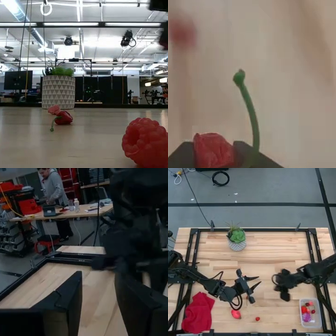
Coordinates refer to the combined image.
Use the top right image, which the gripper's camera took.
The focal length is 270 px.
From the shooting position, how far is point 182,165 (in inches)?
3.04

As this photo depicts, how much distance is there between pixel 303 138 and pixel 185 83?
0.382 feet

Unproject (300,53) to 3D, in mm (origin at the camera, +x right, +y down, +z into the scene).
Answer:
(41, -26, 258)

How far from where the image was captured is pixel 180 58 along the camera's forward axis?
0.871 ft

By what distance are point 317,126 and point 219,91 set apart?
89mm

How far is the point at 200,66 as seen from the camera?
26.1 centimetres

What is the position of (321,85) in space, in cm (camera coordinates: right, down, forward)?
(5.6, 0.2, 24.5)

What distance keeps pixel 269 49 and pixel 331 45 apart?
0.172 ft

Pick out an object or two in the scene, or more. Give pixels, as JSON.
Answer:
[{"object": "green stem", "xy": [252, 115]}]

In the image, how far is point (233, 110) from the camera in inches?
9.51

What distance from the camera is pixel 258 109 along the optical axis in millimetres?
241

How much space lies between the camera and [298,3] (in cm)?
27.7

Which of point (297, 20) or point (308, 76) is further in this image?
point (297, 20)

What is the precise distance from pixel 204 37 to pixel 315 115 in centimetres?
12.7

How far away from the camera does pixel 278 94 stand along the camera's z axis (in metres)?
0.245

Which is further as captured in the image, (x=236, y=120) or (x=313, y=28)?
(x=313, y=28)

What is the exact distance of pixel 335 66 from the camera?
0.821ft
